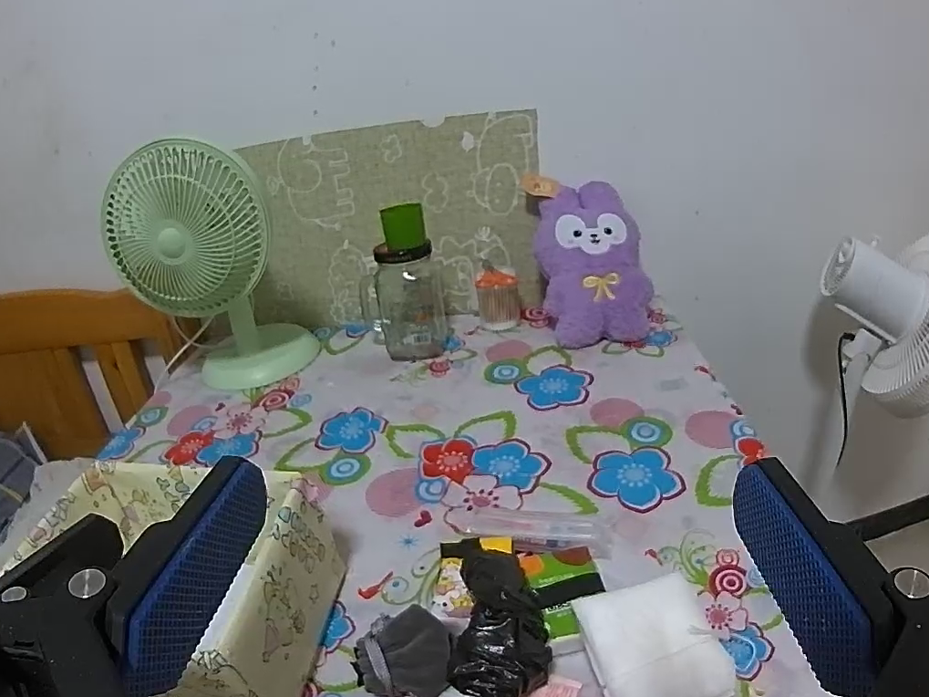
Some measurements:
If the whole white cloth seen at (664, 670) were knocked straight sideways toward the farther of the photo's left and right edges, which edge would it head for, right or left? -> Left.
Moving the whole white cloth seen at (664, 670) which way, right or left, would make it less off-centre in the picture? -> Left.
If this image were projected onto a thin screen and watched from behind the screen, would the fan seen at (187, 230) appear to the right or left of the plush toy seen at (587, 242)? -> Right.
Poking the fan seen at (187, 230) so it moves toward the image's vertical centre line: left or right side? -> Left.
